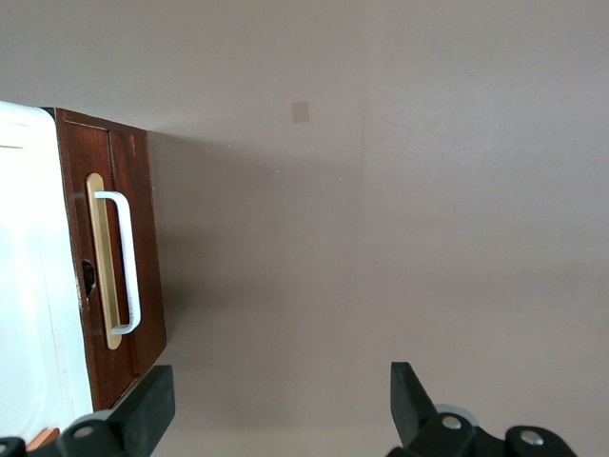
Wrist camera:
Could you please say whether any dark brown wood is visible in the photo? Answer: Yes, on the left
Say the depth of the handle at x=129, y=262. A rough figure will do. Answer: 17 in.
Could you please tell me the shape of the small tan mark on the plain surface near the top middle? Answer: Roughly square
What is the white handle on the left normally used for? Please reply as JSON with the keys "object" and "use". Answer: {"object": "white handle", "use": "gripping to pull something open or closed"}
Estimate depth: the small pale square at x=300, y=111. A rough figure will do. Answer: 21 in.
How far apart are the small pale square at x=300, y=111 and point x=381, y=215 in real space, point to point? A rough figure will do. Answer: 8 in.
